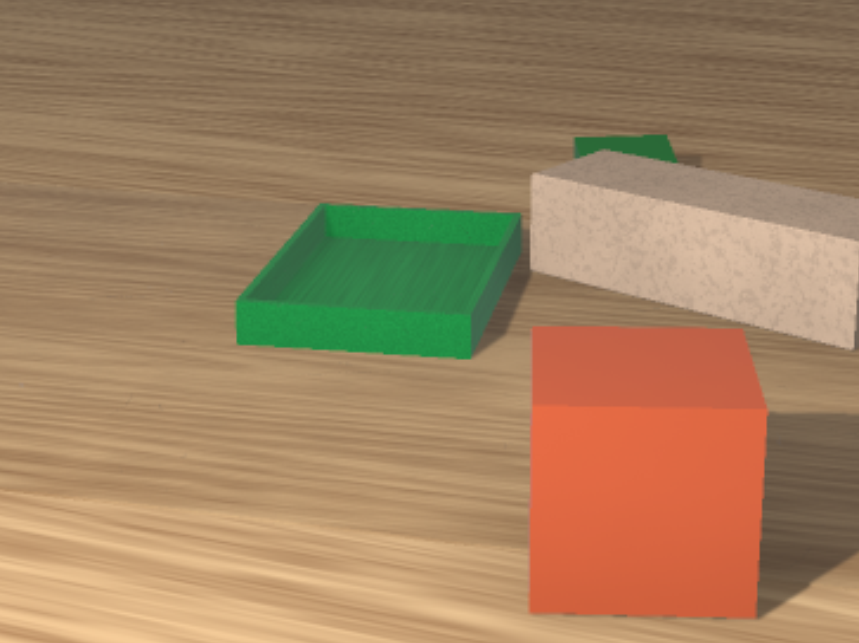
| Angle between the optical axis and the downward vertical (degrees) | 70 |
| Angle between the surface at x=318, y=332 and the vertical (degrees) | 0 |
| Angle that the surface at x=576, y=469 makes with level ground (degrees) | 90 |
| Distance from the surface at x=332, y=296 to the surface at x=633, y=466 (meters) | 0.274 |
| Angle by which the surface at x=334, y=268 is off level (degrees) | 0 |
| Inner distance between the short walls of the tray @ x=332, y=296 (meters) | 0.125 |
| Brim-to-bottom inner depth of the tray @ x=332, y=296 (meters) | 0.014 |
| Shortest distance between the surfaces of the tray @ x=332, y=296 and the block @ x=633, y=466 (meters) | 0.131 |
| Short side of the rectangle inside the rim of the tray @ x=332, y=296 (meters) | 0.083 |
